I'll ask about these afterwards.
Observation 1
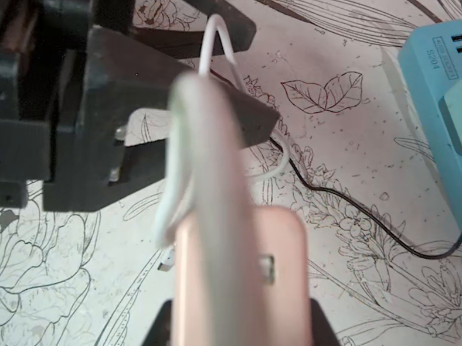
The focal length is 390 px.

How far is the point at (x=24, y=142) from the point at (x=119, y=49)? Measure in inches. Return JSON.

{"result_in": 1.5}

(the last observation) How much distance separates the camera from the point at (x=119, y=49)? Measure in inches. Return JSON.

{"result_in": 4.5}

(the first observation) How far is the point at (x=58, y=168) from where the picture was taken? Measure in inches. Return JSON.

{"result_in": 5.1}

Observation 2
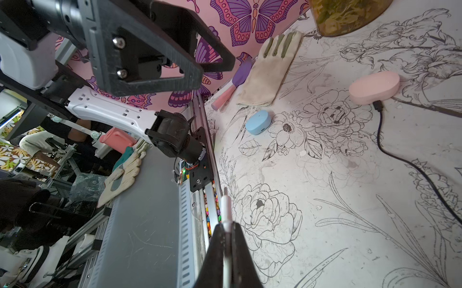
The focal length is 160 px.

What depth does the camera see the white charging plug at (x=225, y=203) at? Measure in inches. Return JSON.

{"result_in": 3.9}

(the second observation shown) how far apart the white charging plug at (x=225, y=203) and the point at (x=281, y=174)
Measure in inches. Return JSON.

{"result_in": 8.7}

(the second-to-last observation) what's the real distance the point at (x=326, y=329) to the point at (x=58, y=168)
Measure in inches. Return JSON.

{"result_in": 3.6}

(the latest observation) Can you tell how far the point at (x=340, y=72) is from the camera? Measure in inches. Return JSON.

{"result_in": 12.7}

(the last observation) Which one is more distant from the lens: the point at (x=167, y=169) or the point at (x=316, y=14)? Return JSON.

{"result": "point at (x=167, y=169)"}

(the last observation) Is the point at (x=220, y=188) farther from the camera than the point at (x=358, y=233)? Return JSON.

{"result": true}

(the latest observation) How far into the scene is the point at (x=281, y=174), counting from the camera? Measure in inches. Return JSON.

{"result_in": 11.6}

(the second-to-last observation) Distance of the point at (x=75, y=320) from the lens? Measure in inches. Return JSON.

{"result_in": 11.7}

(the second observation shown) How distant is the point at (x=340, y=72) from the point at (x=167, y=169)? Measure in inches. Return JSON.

{"result_in": 20.7}

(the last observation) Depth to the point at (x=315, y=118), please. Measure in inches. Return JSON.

{"result_in": 12.1}

